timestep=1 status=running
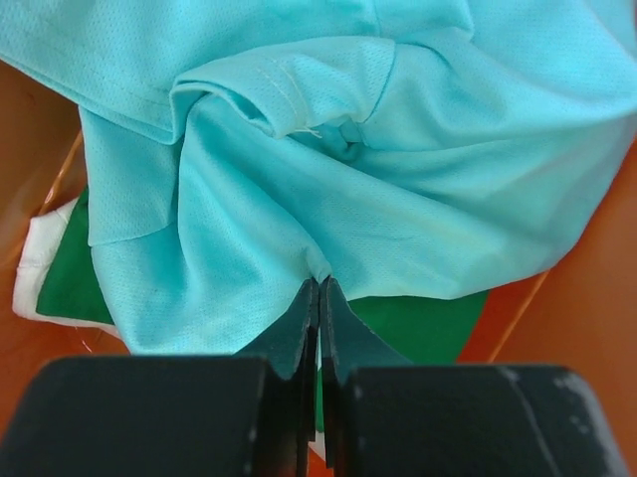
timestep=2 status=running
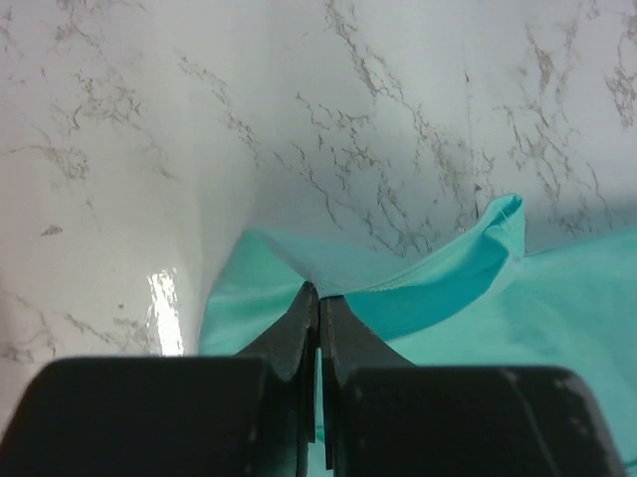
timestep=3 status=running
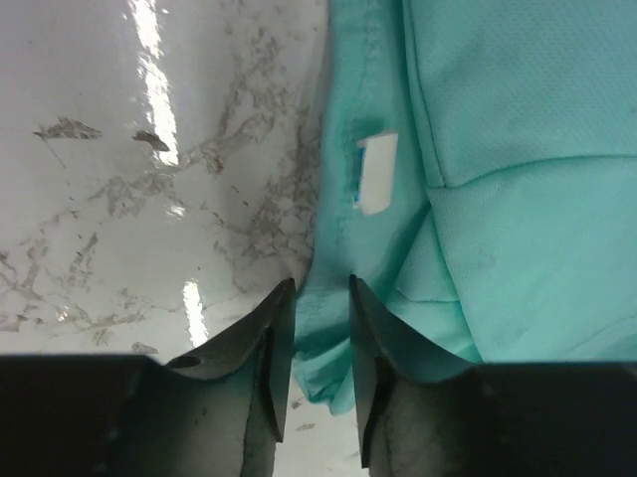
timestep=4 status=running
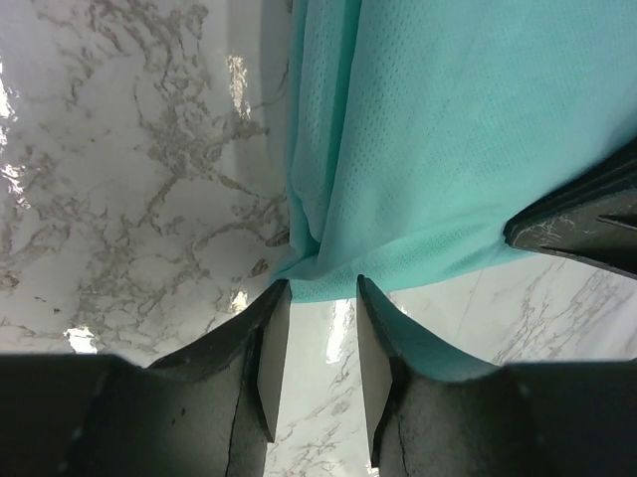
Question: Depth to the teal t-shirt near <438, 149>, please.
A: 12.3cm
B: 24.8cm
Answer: A

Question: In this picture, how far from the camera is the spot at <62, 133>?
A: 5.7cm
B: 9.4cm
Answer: B

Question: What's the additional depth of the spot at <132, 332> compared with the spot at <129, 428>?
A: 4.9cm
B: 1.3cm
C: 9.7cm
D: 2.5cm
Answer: C

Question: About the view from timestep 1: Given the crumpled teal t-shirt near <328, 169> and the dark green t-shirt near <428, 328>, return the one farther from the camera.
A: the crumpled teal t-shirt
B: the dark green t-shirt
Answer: B

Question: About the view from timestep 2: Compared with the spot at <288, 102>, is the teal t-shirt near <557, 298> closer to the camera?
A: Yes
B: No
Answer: B

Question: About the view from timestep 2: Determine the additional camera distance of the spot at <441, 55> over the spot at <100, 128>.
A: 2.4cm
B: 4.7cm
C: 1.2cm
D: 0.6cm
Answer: B

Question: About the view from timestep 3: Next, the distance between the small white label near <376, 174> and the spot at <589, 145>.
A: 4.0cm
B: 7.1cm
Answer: B

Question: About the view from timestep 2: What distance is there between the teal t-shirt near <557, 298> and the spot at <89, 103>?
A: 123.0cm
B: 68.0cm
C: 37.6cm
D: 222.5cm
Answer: C

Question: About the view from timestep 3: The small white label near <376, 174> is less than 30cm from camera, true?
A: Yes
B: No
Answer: A

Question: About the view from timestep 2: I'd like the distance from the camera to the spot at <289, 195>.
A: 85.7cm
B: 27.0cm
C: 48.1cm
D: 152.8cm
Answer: B

